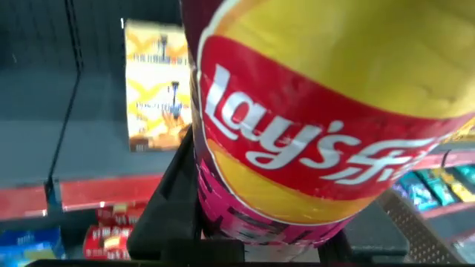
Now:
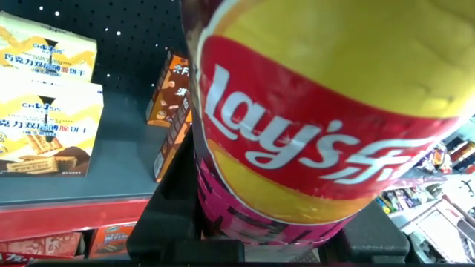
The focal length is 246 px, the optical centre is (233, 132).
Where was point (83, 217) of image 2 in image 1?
hidden
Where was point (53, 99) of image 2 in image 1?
[179, 82]
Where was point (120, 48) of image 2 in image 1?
hidden
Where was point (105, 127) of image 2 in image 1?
hidden
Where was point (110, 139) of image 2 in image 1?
hidden
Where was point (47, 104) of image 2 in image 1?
[175, 87]
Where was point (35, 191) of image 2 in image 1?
[169, 161]
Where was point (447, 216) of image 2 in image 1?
out of view
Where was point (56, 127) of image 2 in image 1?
[181, 106]
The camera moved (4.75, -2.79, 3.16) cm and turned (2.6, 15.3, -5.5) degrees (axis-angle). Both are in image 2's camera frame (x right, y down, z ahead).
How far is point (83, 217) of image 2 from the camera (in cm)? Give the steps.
Same point in image 1: hidden, so can't triangulate
Depth by eye ~ 34.1 cm
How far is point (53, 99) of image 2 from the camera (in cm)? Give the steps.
Same point in image 1: (179, 82)
Lens distortion: small
Without the rotation = (179, 82) rotated by (-2.6, -15.3, 5.5) degrees = (110, 80)
Parallax in x = 110 - 53 = 57 px
Pixels from centre = 110 - 233 = -123 px
Depth = (focal length * move right - pixels from centre * move ahead) / parallax = (246 * 4.75 - (-123) * 3.16) / 57 = (1168.5 - (-388.68)) / 57 = 1557.18 / 57 = 27.3 cm
